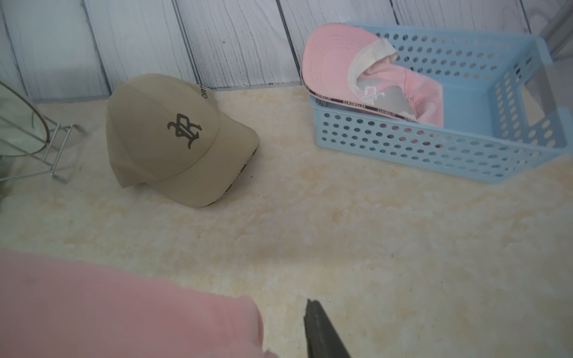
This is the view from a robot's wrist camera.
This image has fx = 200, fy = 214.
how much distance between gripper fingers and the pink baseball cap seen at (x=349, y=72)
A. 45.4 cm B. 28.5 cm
B. 28.5 cm
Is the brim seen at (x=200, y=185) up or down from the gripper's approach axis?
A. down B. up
A. down
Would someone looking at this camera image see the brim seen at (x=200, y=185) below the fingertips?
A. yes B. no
B. no
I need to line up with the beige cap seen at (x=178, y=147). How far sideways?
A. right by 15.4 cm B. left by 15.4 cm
B. left by 15.4 cm
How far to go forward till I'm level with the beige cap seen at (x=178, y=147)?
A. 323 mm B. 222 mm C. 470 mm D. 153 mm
B. 222 mm
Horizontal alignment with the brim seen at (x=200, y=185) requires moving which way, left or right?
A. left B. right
A. left
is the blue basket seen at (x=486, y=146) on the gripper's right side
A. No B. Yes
B. Yes
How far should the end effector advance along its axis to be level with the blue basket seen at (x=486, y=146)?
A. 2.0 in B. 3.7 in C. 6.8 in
C. 6.8 in
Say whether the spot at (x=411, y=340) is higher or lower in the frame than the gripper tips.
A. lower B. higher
A. lower
